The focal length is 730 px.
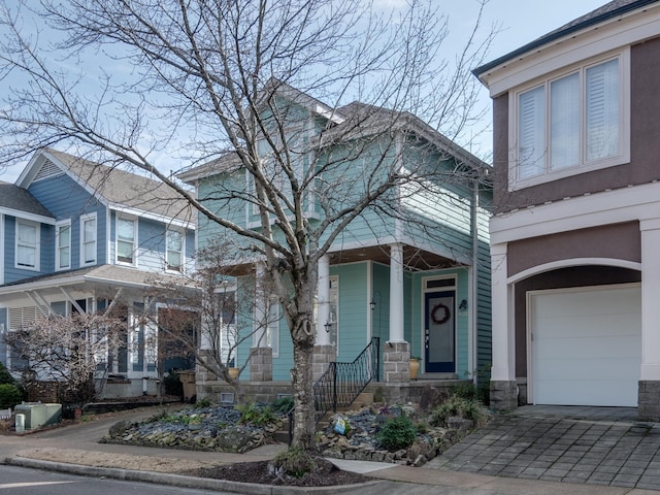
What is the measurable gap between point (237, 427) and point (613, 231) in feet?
24.2

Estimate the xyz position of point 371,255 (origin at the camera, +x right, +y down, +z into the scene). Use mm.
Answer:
(998, 185, 17328)

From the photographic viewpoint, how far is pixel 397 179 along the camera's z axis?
10.4m

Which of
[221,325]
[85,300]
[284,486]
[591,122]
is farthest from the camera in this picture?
[85,300]

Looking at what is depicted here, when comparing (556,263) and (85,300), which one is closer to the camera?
(556,263)

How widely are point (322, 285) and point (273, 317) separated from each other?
195 centimetres

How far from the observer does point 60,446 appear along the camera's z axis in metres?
14.1

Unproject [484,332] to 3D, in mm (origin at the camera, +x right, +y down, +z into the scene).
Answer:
(3880, 2141, 18250)

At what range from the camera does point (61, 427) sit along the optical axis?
17.5 m

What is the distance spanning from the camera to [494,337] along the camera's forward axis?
1345 centimetres

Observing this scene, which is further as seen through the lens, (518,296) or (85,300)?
(85,300)

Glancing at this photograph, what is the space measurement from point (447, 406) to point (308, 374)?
3541mm

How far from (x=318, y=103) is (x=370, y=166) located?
348 cm

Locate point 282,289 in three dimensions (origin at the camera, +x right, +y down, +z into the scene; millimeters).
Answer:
(-672, 585, 10156)

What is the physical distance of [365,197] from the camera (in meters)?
10.7

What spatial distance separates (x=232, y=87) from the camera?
33.9 ft

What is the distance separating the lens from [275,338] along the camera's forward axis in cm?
1908

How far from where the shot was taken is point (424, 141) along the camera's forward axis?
600 inches

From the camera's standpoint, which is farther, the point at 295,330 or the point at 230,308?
the point at 230,308

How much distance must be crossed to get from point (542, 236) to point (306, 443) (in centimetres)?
597

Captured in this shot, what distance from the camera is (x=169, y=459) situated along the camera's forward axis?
1170cm

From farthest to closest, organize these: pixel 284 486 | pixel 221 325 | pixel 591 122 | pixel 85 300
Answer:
pixel 85 300
pixel 221 325
pixel 591 122
pixel 284 486

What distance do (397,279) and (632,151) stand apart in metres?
5.71
